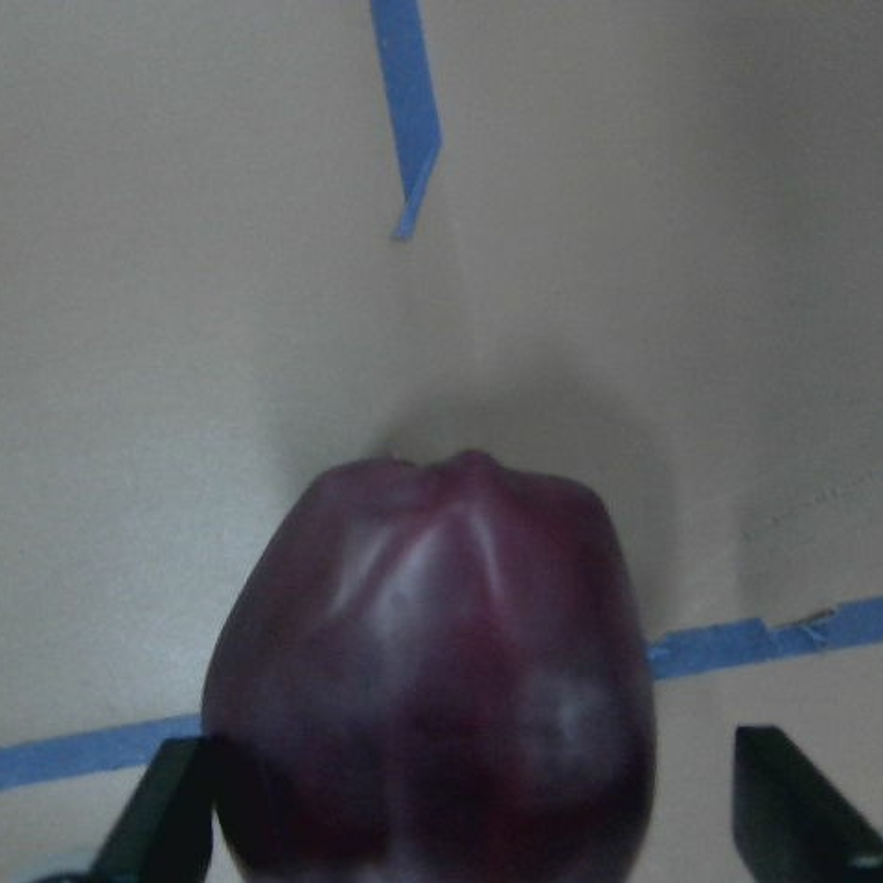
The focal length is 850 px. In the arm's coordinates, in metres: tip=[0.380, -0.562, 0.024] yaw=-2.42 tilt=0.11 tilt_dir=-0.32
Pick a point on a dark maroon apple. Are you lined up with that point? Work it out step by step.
Dark maroon apple: at (427, 712)
Where the gripper would land: (468, 751)
Offset right in the picture ≈ -0.007 m
Offset up in the picture ≈ 0.015 m
Picture right, in the arm's axes = (cos(yaw), sin(yaw)) = (cos(-2.42), sin(-2.42)) = (-0.751, -0.661)
Picture up, in the arm's axes = (-sin(yaw), cos(yaw)) = (0.661, -0.751)
Move = offset right × picture right + offset up × picture up = -0.007 × (-0.751, -0.661) + 0.015 × (0.661, -0.751) = (0.015, -0.007) m
Target = tip + move = (0.380, -0.562) + (0.015, -0.007) = (0.395, -0.569) m
Distance to move = √(0.015² + (-0.007)²) = 0.017 m
Lined up (within 0.02 m)? 0.017 < 0.02, so yes
